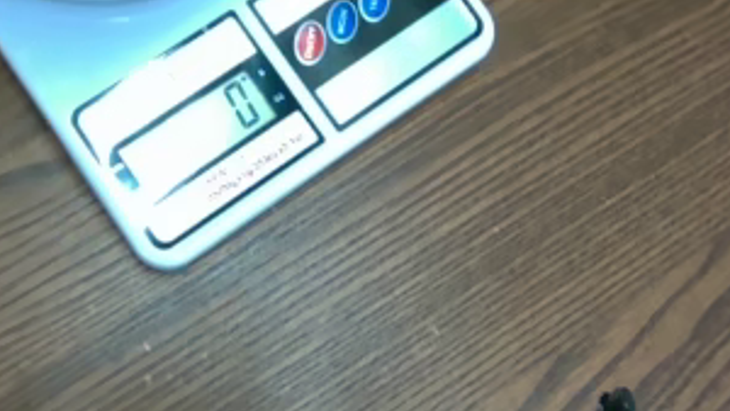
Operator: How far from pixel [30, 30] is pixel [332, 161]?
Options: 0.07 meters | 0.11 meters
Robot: 0.11 meters
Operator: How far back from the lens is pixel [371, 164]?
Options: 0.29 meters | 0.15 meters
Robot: 0.29 meters
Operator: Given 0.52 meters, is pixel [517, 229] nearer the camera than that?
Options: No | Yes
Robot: Yes
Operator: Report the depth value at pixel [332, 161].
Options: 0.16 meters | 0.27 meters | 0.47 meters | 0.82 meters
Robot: 0.27 meters
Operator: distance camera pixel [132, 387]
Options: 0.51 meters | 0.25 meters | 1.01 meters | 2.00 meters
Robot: 0.25 meters
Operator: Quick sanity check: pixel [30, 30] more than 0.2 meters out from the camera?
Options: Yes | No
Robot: Yes
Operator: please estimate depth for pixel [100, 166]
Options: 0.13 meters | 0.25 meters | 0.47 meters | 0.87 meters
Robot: 0.25 meters
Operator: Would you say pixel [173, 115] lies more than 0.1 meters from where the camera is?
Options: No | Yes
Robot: Yes
